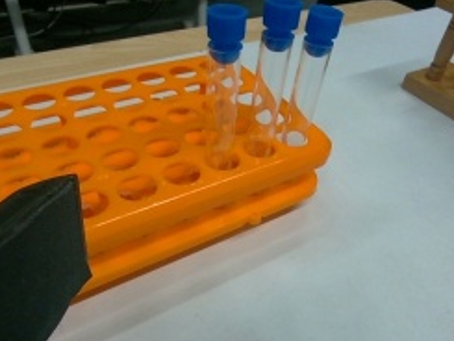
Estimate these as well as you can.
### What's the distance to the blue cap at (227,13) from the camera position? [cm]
15.5

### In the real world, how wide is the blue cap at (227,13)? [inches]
0.5

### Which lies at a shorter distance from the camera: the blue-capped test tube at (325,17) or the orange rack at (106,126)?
blue-capped test tube

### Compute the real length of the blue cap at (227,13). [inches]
0.9

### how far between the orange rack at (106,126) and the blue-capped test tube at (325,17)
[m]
0.124

